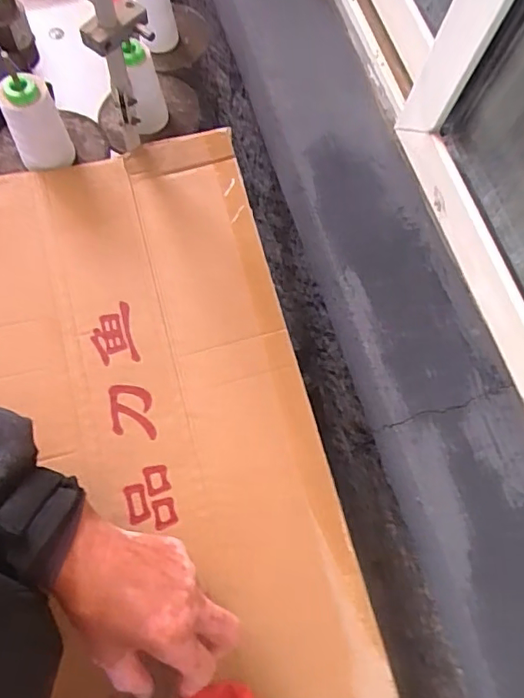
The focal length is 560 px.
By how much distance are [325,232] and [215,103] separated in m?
0.591

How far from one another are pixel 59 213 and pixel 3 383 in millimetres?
183

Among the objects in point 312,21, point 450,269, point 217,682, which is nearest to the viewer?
point 217,682

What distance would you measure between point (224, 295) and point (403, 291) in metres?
0.193

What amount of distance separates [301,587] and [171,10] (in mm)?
682

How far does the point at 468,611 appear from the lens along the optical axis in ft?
1.650

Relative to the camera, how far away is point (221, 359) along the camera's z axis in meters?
0.551

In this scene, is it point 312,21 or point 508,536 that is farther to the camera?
point 312,21

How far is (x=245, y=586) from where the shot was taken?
1.675 feet

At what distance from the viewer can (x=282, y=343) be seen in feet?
1.807

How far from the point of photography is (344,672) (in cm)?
49.0

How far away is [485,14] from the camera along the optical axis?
0.449 metres

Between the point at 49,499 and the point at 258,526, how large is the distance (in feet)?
0.627

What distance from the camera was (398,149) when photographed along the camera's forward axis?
0.644 m

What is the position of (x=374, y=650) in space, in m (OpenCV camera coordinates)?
(0.098, 0.261, 0.496)

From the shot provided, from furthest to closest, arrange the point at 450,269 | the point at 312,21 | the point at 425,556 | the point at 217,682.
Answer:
the point at 312,21
the point at 450,269
the point at 425,556
the point at 217,682

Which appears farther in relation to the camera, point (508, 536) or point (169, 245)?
point (169, 245)

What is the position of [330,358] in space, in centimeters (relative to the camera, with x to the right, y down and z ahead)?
(9.8, 1.2, 79.3)

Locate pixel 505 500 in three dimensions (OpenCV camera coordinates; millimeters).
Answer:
(231, 143, 532)

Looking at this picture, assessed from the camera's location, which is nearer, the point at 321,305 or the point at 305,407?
the point at 305,407

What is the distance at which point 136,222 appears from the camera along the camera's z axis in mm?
584

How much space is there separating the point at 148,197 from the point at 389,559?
1.853 feet

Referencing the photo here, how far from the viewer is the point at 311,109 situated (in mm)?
678
